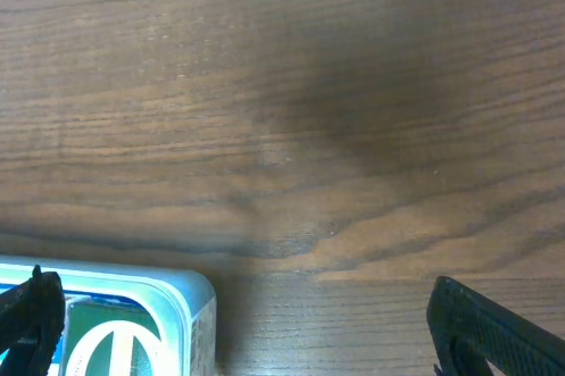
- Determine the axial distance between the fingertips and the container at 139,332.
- about 5.3 centimetres
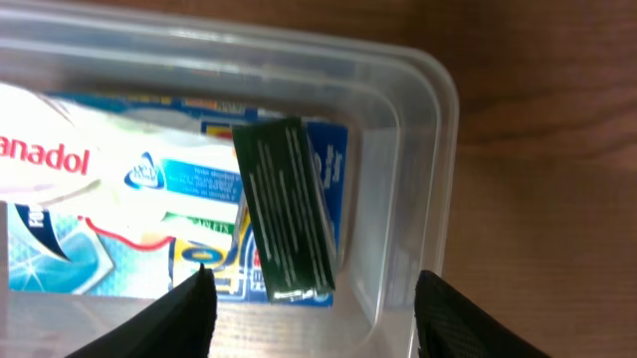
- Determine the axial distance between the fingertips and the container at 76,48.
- about 12.7 centimetres
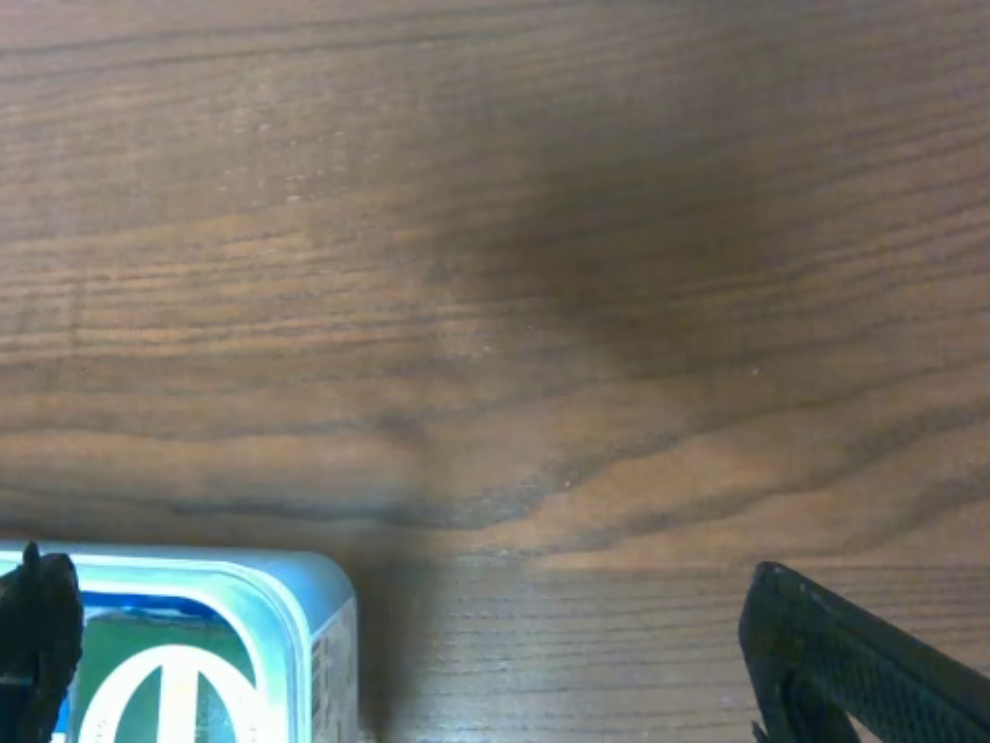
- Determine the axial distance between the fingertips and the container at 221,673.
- about 5.1 centimetres
